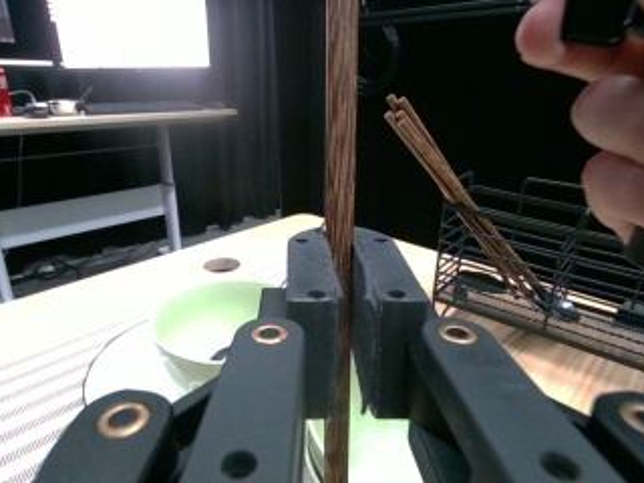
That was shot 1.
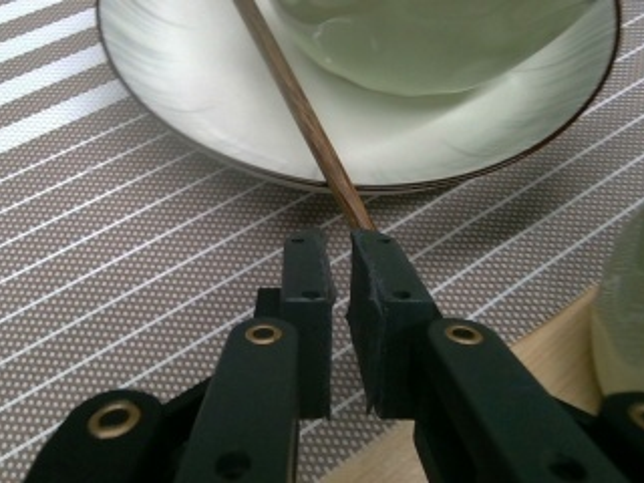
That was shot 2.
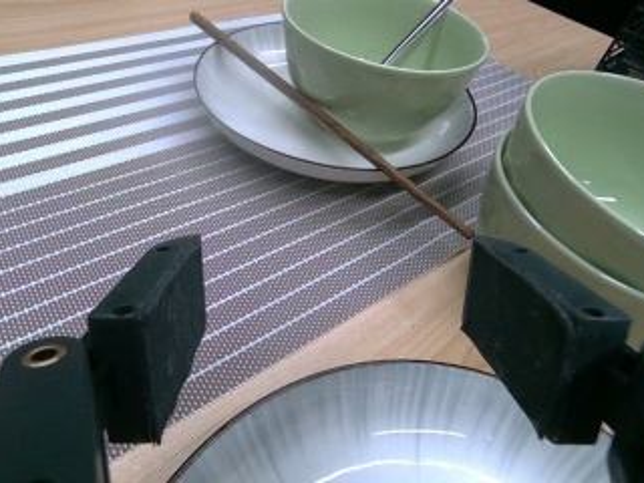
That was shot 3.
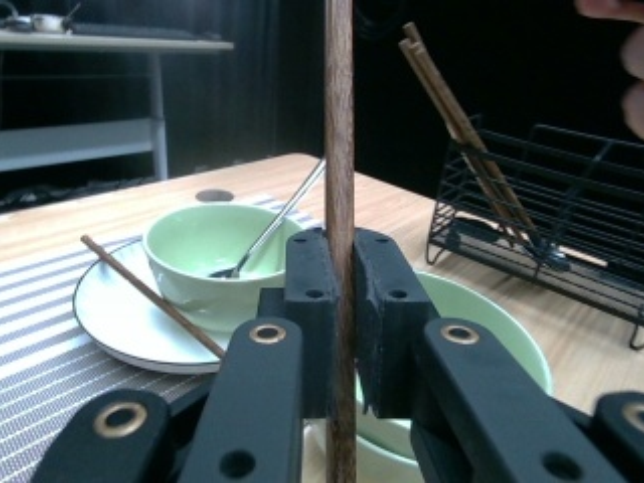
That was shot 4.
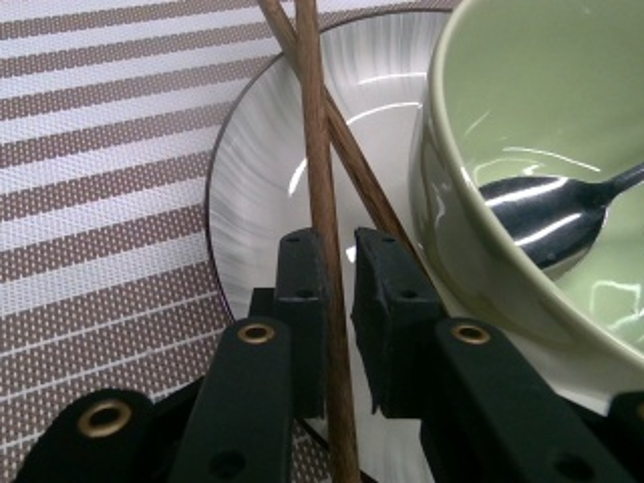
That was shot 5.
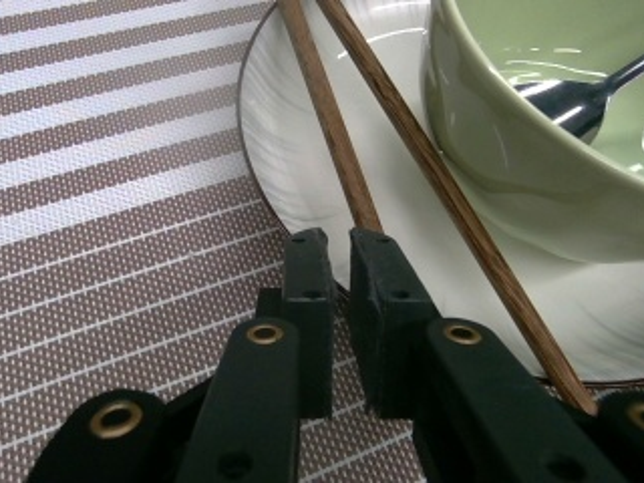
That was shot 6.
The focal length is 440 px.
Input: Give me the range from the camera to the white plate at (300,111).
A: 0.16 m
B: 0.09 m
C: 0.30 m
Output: A: 0.16 m
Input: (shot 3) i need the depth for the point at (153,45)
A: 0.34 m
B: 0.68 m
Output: A: 0.34 m
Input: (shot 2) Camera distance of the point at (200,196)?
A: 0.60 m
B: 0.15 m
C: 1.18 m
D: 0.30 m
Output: B: 0.15 m
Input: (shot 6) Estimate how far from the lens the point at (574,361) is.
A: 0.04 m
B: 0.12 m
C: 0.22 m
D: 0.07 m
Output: B: 0.12 m
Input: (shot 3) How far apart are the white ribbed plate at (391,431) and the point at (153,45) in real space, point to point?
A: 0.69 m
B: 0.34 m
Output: B: 0.34 m
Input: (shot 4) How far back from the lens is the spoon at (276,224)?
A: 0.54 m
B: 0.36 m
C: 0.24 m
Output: B: 0.36 m
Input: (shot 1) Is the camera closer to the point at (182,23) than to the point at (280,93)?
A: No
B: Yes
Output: A: No
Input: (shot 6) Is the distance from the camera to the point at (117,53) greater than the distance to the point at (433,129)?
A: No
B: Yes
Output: B: Yes
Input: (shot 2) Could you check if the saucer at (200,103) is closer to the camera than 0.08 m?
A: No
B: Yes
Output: A: No
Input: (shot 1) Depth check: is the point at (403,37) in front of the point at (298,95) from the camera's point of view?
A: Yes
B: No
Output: A: Yes
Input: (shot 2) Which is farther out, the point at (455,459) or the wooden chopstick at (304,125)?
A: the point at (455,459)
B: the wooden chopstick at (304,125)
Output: B: the wooden chopstick at (304,125)
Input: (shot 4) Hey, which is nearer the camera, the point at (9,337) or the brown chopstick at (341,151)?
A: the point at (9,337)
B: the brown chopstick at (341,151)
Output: B: the brown chopstick at (341,151)
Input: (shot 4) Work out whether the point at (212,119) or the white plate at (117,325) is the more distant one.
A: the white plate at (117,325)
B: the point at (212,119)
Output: B: the point at (212,119)
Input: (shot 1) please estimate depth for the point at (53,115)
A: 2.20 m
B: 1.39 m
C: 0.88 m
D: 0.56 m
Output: B: 1.39 m
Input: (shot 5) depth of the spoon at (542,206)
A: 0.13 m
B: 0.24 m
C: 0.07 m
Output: A: 0.13 m
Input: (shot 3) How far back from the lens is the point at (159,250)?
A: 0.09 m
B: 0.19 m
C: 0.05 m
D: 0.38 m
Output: A: 0.09 m
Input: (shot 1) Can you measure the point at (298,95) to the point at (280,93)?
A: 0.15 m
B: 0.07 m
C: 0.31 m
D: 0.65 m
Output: B: 0.07 m
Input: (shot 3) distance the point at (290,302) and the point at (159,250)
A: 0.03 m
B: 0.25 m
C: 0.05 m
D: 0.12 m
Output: D: 0.12 m
